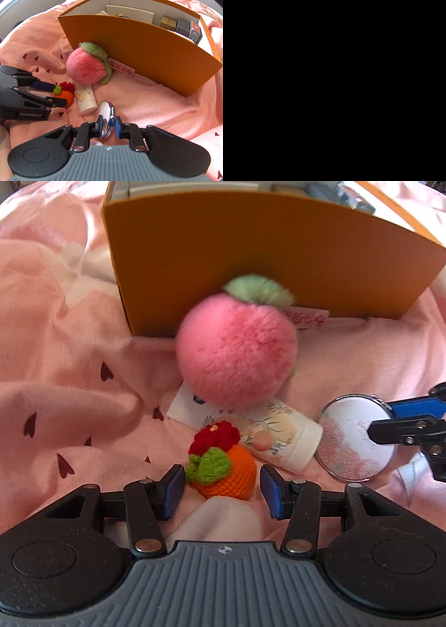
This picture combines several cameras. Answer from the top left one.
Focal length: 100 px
the red-lettered tag near (121, 69) camera distance (metres):
0.205
sensor-to-orange box near (146, 46) distance (metres):
0.132
closer to viewer pixel (142, 131) vs pixel (189, 73):
pixel (142, 131)
pixel (113, 101) observed depth (metres):
0.196
pixel (125, 108) camera range (metres):
0.181
pixel (66, 75) depth from viewpoint (metres):
0.265
estimated depth of pixel (129, 41) (metres):
0.141
d(the orange box near (146, 46), the red-lettered tag near (121, 69)) (metres):
0.081
